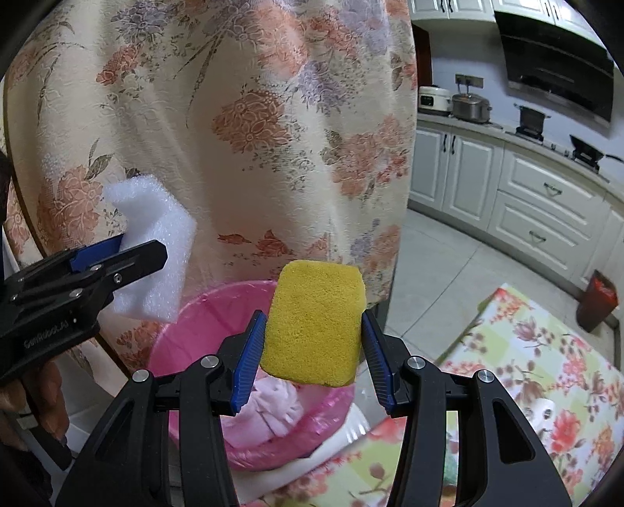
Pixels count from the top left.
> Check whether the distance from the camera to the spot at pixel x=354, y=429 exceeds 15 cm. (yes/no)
yes
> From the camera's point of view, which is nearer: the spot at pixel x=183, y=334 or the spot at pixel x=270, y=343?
the spot at pixel x=270, y=343
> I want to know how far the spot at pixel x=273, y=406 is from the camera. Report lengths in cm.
~28.1 cm
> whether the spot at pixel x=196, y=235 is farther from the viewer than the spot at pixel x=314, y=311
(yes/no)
yes
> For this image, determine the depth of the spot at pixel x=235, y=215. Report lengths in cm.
~27.8 cm
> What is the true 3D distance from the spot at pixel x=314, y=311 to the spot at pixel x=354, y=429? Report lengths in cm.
~33.3 cm
